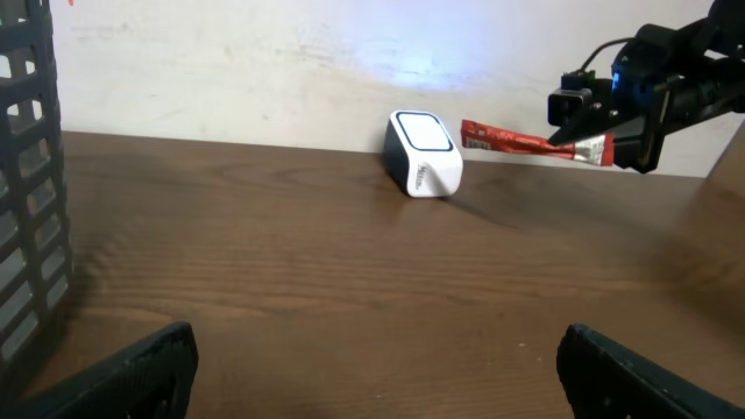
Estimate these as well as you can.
Camera-to-long red foil snack wrapper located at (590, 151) range, in inches? Answer: 14.2
How far must the arm move sideways so the gripper is aligned with the long red foil snack wrapper, in inches? Positive means left. Answer: -8.2
